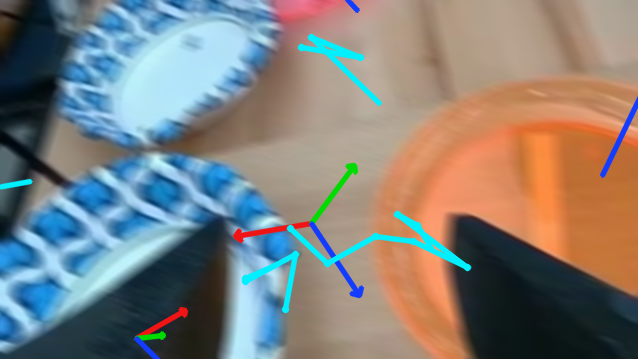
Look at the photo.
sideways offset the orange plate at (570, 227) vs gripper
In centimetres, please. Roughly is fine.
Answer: Right 11 cm.
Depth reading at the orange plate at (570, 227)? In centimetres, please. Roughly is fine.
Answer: Approx. 26 cm.
